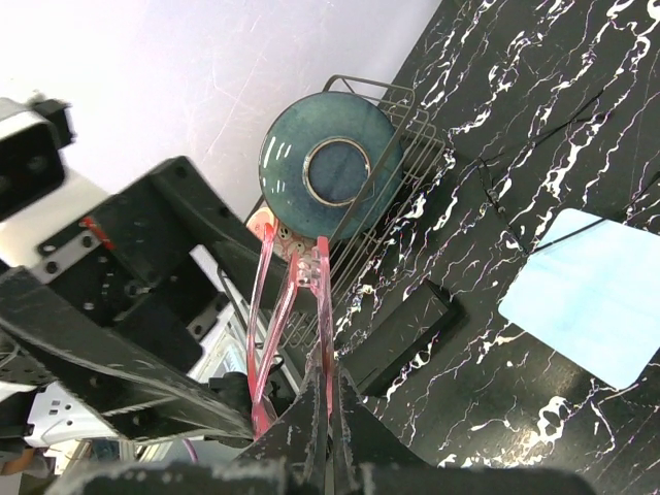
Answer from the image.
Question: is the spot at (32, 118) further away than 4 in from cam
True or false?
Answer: True

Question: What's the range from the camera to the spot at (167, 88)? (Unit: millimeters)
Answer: Estimated at 525 mm.

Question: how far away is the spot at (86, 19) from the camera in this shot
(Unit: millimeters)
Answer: It's roughly 464 mm from the lens.

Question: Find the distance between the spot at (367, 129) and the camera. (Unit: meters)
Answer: Its depth is about 0.439 m.

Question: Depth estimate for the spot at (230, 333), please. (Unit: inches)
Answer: Roughly 23.0 in from the viewpoint.

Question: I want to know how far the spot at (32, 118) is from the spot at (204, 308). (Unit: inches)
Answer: Best guess: 4.9 in.

